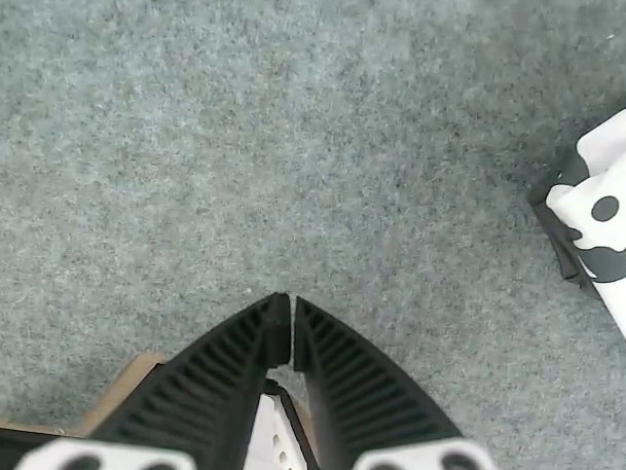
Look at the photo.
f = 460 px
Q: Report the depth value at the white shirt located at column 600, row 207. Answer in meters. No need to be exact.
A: Roughly 0.18 meters.
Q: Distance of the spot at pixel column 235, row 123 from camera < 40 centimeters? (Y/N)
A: Y.
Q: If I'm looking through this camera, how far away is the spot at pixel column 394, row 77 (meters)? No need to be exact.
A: Roughly 0.21 meters.
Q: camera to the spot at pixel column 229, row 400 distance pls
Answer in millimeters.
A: Roughly 93 millimeters.
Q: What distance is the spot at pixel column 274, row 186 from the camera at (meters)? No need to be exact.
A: Roughly 0.22 meters.
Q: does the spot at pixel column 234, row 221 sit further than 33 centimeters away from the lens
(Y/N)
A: N.
